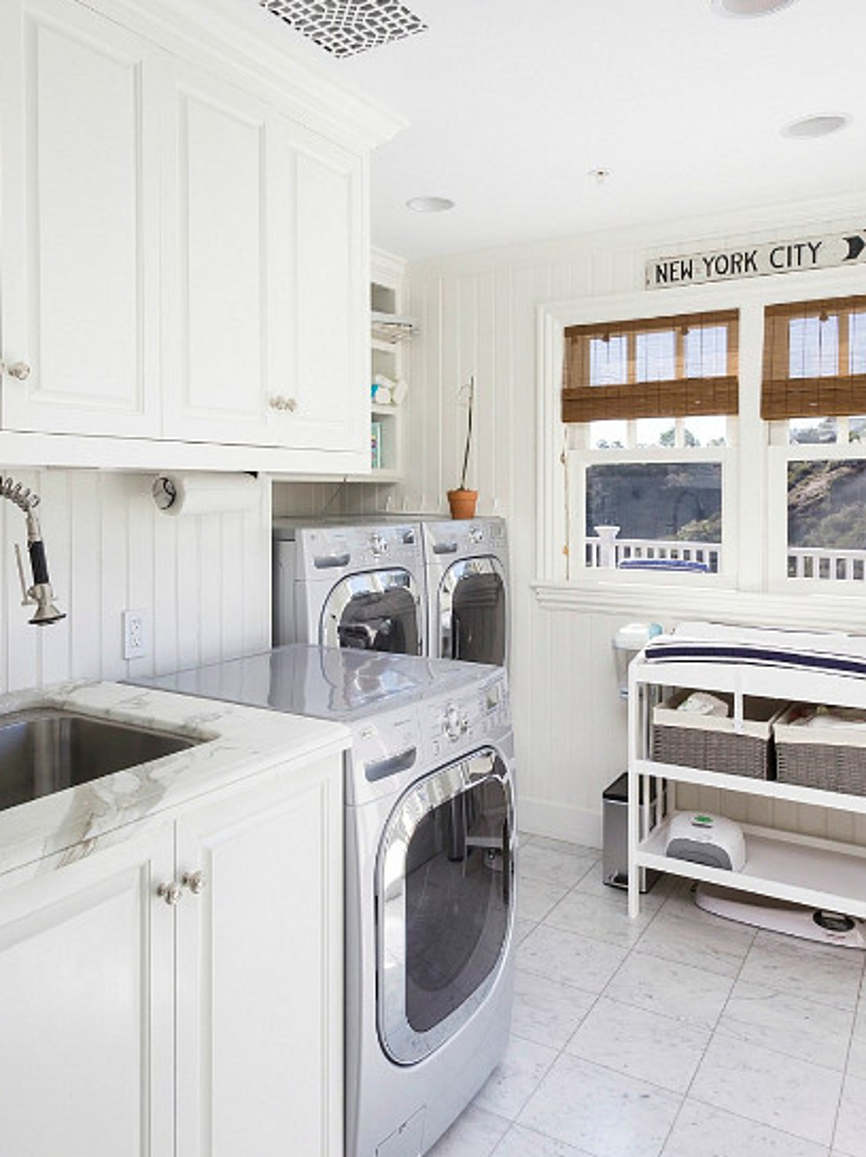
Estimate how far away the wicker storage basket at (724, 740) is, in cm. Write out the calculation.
Edge pixels: (650, 722), (773, 741)
Physical span ≈ 36.4 cm
Apparent span = √((773 - 650)² + (741 - 722)²) = 124 px
Focal length ≈ 960 px
Depth = focal length · physical span / apparent span = 960 · 36.4 / 124 = 281.8 cm
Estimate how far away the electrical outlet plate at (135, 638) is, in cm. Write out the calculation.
Edge pixels: (135, 608), (135, 660)
Physical span ≈ 11.5 cm
Apparent span = 660 - 608 = 52 px
Depth = focal length · physical span / apparent span = 960 · 11.5 / 52 = 212.3 cm
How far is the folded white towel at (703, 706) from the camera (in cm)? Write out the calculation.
Edge pixels: (677, 705), (728, 714)
Physical span ≈ 15.6 cm
Apparent span = √((728 - 677)² + (714 - 705)²) = 52 px
Depth = focal length · physical span / apparent span = 960 · 15.6 / 52 = 288.0 cm
